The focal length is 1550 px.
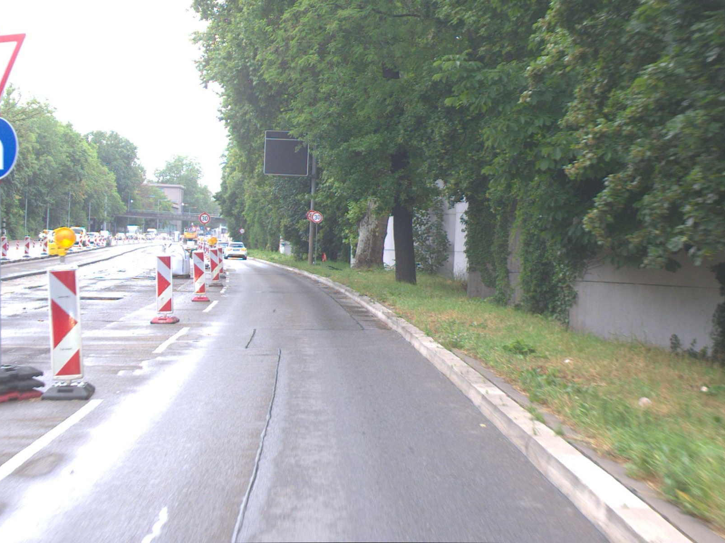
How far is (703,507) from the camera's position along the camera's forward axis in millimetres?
7731

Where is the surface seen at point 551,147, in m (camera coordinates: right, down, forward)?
(3.04, -2.00, 25.05)

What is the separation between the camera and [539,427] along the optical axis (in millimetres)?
11938

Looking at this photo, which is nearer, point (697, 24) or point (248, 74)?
point (697, 24)

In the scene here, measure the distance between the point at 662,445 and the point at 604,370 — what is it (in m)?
6.45

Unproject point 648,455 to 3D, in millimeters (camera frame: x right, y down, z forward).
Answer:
(1725, 1106, 9366)

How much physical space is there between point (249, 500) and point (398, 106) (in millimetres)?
40193

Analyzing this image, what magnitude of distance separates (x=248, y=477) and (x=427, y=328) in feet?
48.3

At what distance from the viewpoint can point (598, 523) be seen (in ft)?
28.1

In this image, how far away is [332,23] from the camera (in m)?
39.8

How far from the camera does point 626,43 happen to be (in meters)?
15.9

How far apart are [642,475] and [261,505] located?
2361mm

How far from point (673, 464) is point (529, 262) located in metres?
29.9

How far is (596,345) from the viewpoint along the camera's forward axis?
20.4m

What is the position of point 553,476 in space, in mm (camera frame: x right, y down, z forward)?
(1259, 1341, 10217)

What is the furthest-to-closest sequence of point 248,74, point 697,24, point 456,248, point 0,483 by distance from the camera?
point 248,74
point 456,248
point 697,24
point 0,483

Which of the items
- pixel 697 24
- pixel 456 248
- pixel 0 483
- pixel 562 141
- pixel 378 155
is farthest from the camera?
pixel 456 248

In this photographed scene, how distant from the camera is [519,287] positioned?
38887 millimetres

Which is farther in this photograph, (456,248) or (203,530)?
(456,248)

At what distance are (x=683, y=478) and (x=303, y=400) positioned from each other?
7133 mm

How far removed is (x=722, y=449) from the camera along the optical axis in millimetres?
9425

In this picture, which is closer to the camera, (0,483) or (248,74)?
(0,483)

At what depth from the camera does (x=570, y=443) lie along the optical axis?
35.9 ft
